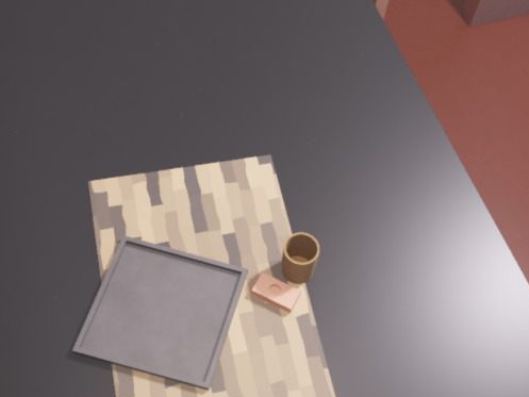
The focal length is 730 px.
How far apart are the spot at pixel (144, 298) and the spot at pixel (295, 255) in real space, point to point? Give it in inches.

9.7

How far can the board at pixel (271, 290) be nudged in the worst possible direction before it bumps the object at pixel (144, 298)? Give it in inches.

0.6

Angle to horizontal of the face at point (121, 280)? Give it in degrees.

0

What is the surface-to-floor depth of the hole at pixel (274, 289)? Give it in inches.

0.3

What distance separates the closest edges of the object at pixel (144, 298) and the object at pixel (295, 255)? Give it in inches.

2.1

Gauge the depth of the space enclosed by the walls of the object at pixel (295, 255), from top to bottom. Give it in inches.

2.8

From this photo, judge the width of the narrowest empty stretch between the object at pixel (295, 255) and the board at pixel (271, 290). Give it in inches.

0.4

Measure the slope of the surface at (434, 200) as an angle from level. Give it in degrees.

0

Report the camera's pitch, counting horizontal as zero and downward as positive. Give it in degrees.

59

